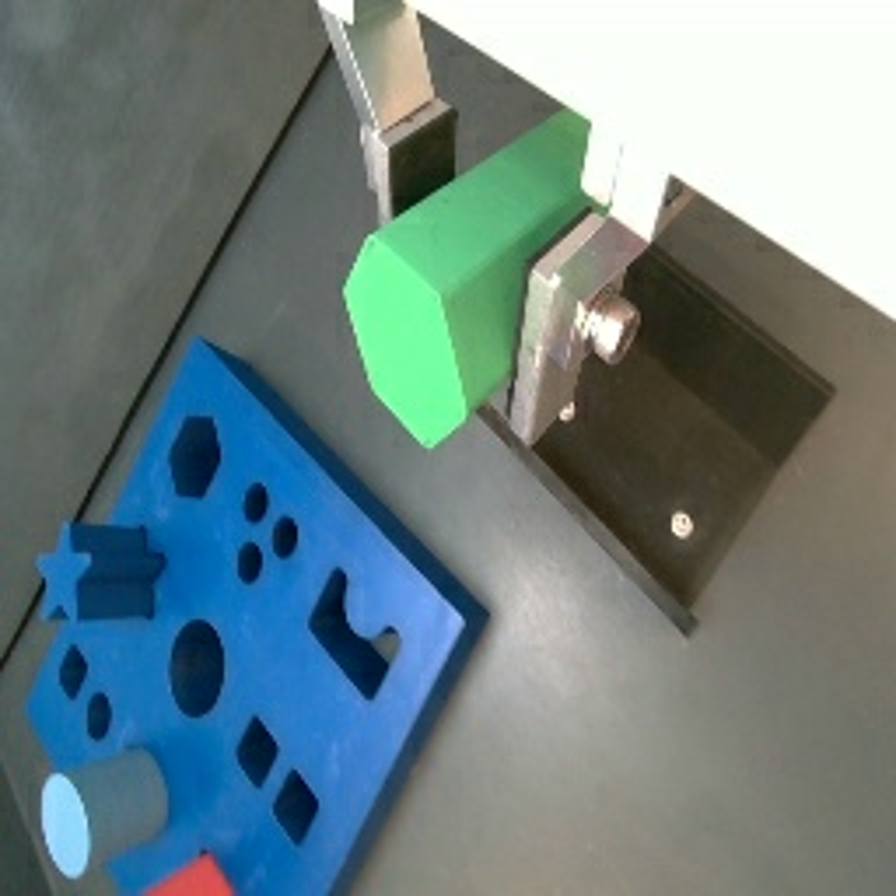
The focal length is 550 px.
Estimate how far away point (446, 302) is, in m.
0.11
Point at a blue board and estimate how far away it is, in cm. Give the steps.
Pixel: (285, 652)
Endpoints: (61, 541), (399, 777)
Apparent span = sqrt((399 - 61)^2 + (777 - 541)^2) = 412 px
Real span: about 21.4 cm
Depth = focal length * real span / apparent span = 550 * 21.4 / 412 = 28.6 cm
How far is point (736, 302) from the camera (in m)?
0.29
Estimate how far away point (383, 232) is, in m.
0.12
